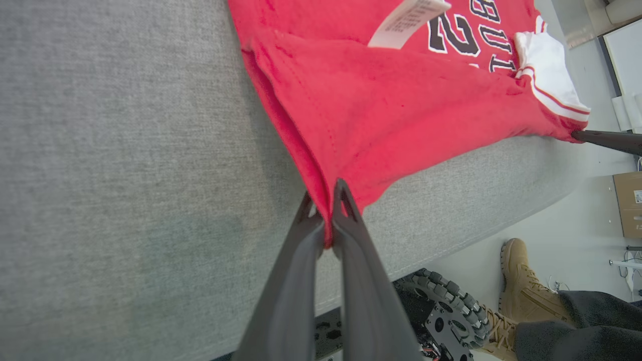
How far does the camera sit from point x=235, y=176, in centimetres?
Maybe 11.7 centimetres.
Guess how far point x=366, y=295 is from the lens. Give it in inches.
Close to 2.4 inches.
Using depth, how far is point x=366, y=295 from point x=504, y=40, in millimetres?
It comes to 315 millimetres.
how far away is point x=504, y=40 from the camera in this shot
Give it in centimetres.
Close to 25.1 centimetres.
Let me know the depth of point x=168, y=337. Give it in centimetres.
That's 10.7 centimetres.
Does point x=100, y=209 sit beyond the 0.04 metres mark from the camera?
Yes
